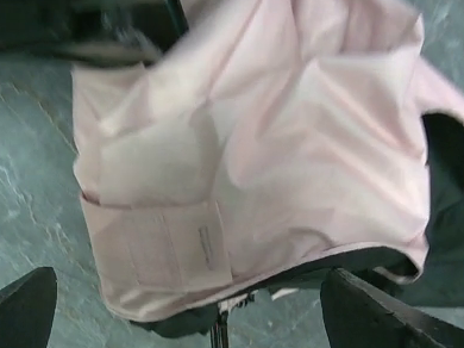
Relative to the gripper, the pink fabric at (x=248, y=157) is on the right.
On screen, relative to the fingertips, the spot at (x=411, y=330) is lower.
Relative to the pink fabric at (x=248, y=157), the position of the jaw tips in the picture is lower.
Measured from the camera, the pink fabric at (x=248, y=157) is 15.3 centimetres away.
